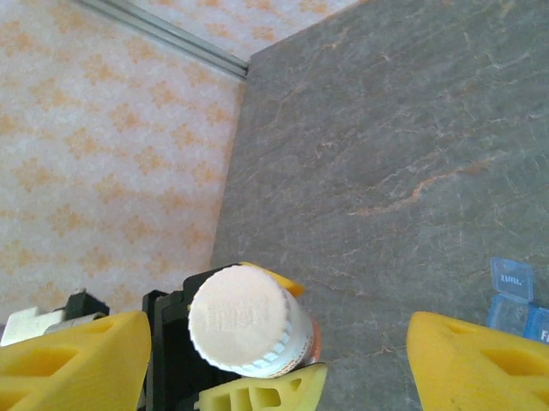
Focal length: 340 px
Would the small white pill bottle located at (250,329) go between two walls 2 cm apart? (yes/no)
no
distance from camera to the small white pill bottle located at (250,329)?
5.1 in
